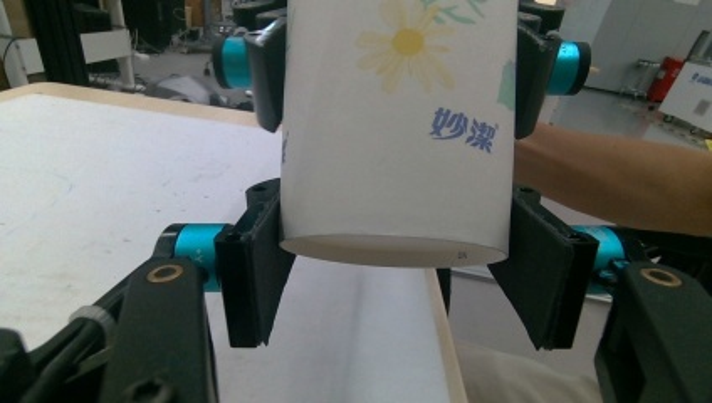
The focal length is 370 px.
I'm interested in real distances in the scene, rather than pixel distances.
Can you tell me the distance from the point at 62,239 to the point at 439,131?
0.977 ft

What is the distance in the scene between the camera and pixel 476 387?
356 mm

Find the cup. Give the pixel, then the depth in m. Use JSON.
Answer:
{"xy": [395, 168], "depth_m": 0.062}

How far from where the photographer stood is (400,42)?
0.205ft

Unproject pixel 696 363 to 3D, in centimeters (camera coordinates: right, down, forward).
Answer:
(4.4, 2.1, 4.7)

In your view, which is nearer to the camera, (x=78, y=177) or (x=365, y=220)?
(x=365, y=220)

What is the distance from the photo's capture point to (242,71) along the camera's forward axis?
0.359ft

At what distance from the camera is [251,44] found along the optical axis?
0.337ft

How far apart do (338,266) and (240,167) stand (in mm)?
183

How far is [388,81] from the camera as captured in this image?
6.2cm

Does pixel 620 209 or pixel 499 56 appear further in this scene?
pixel 620 209

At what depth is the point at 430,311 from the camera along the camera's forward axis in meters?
0.254

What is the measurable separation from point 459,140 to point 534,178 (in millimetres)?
253

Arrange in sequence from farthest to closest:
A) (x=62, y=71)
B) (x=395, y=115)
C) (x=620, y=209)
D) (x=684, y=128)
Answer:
(x=684, y=128) > (x=62, y=71) > (x=620, y=209) > (x=395, y=115)

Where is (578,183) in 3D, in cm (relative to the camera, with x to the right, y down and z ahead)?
(17.5, -1.4, 28.6)

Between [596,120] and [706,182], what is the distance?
4.237 meters

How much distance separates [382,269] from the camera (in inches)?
11.19

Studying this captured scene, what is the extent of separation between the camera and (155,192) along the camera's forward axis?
0.326 m
